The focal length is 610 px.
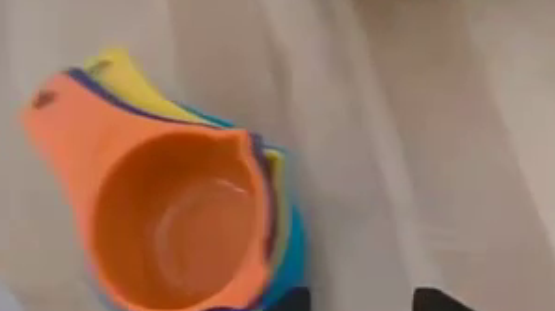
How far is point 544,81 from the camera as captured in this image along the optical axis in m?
0.270

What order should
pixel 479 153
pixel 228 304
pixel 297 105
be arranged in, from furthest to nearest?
pixel 297 105 > pixel 479 153 > pixel 228 304

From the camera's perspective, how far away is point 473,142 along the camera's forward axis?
26.7cm

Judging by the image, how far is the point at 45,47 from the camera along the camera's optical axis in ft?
1.151

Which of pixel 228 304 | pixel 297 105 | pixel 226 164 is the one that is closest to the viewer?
pixel 228 304

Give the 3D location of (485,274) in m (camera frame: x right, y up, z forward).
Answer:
(0.086, -0.049, 0.242)

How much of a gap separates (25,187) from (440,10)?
0.228 meters

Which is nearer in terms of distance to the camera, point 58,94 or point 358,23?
point 58,94

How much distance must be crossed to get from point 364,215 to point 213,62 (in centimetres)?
11.5

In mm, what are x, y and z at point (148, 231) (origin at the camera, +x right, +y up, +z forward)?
(-53, -32, 247)

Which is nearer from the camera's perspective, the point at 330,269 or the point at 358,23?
the point at 330,269

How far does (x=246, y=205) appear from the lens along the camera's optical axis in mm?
246

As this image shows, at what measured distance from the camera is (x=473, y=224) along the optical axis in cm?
25.2

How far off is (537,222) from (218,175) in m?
0.134

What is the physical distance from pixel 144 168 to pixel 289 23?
120 millimetres

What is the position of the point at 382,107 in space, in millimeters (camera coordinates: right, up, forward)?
(50, 22, 285)

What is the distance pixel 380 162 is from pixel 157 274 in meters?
0.111

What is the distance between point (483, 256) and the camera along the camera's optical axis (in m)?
0.245

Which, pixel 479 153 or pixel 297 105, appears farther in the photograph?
pixel 297 105

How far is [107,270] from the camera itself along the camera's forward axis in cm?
22.0

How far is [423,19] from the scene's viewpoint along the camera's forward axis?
29.8 cm

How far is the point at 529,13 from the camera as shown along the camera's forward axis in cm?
28.6
